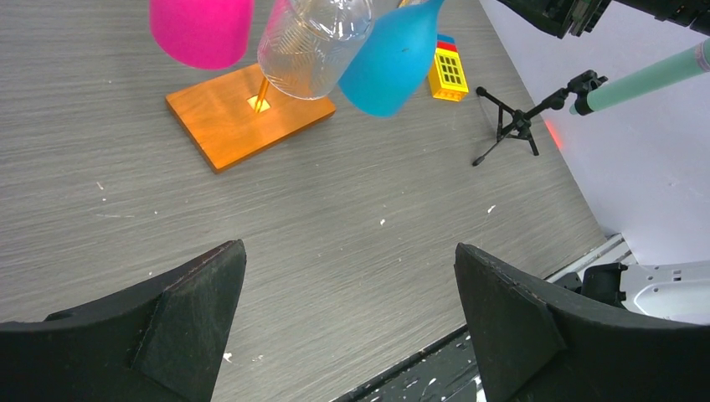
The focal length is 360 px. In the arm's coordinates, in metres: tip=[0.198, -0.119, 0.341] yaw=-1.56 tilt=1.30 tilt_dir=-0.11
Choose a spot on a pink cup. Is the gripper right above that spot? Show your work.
Pink cup: pixel (198, 27)
Spot straight below the gripper: (242, 317)
Gap right in the image ≈ -0.086 m
Gap up in the image ≈ 0.193 m
Image right, in the arm's axes = (cos(yaw), sin(yaw)) = (cos(-1.56), sin(-1.56)) = (0.011, -1.000)
Image up, in the arm's axes = (-sin(yaw), cos(yaw)) = (1.000, 0.011)
Move = gap right × image right + gap up × image up = -0.086 × (0.011, -1.000) + 0.193 × (1.000, 0.011) = (0.192, 0.088) m
Target = tip + move = (0.198, -0.119) + (0.192, 0.088) = (0.390, -0.031) m
Length of the move = √(0.192² + 0.088²) = 0.211 m
Lined up (within 0.02 m)? 0.211 ≥ 0.02, so no
